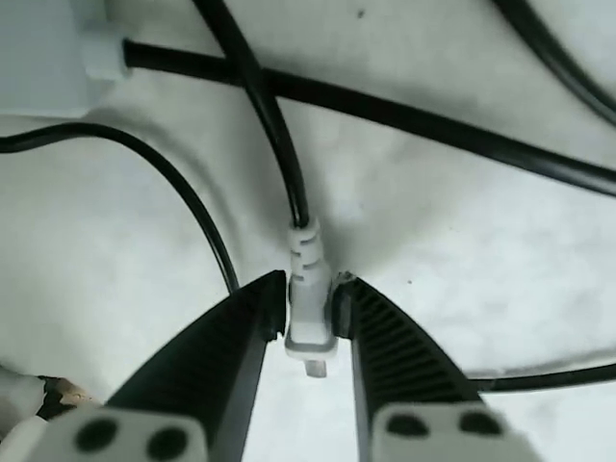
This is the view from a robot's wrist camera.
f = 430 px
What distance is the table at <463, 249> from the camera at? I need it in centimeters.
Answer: about 11.5 cm
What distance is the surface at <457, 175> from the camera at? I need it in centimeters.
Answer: about 10.3 cm
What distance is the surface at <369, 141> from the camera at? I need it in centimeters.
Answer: about 10.2 cm
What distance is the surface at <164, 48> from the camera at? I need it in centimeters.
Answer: about 9.3 cm
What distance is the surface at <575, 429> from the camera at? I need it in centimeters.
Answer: about 14.9 cm
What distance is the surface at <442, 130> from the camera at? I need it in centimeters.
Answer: about 9.0 cm
